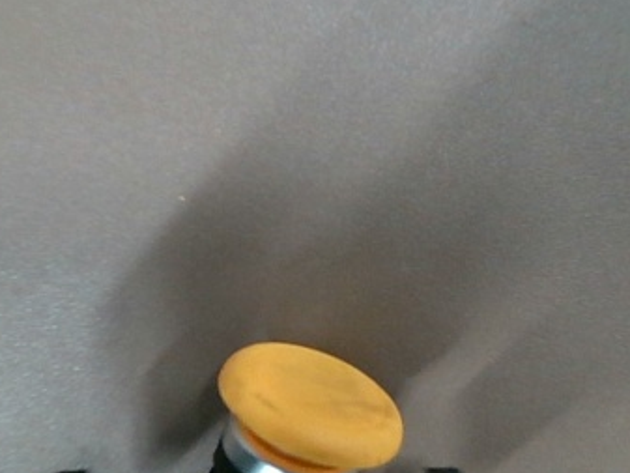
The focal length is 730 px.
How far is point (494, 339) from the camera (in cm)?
16.3
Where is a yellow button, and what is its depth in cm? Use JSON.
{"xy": [311, 414], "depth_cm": 13.7}
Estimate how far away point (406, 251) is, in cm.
15.9
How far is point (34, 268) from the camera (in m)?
0.16
